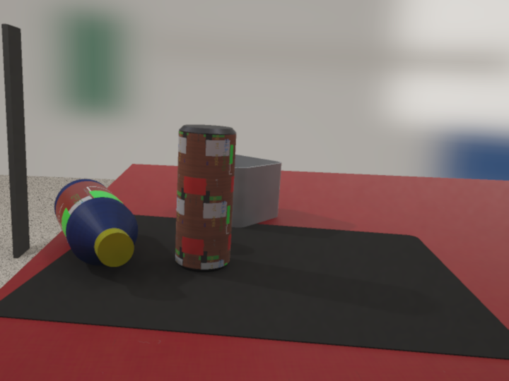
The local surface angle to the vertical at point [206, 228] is 0 degrees.
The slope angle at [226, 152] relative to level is 90 degrees.
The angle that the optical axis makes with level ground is 12 degrees.
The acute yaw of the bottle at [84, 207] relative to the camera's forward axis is 30 degrees.
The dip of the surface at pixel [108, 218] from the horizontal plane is 31 degrees.
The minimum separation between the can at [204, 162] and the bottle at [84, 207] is 3.6 cm.
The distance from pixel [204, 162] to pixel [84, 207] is 11.5 cm.
